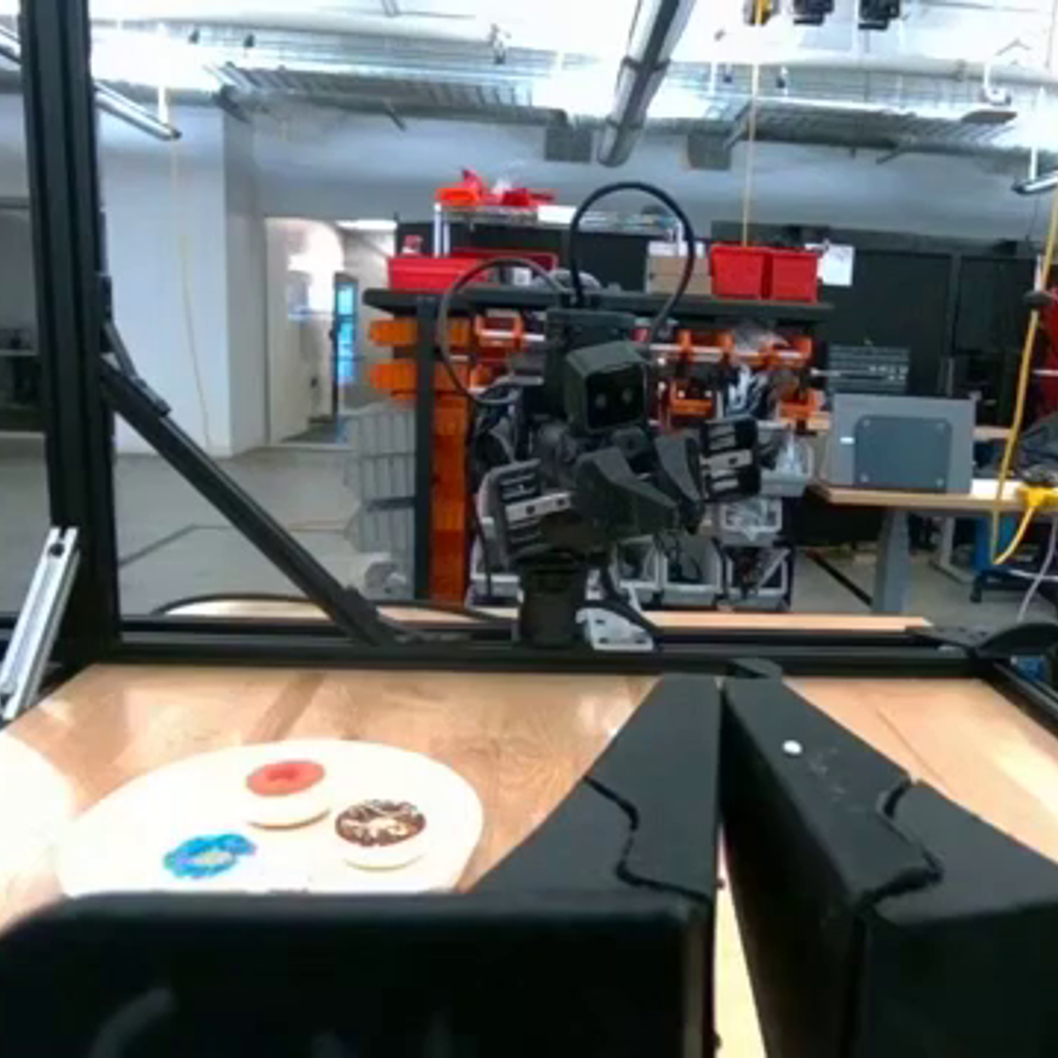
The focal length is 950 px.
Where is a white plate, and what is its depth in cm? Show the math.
Pixel: (183, 803)
Endpoints: (80, 819), (482, 815)
Span in the image = √((482 - 80)² + (819 - 815)²) = 402 px
Real span ≈ 19.7 cm
Distance from the camera = focal length · real span / span in the image = 950 · 19.7 / 402 = 46.6 cm
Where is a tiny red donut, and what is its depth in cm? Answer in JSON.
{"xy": [286, 777], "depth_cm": 52.6}
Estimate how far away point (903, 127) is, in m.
4.720
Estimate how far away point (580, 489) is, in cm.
61.3
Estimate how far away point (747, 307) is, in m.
2.189
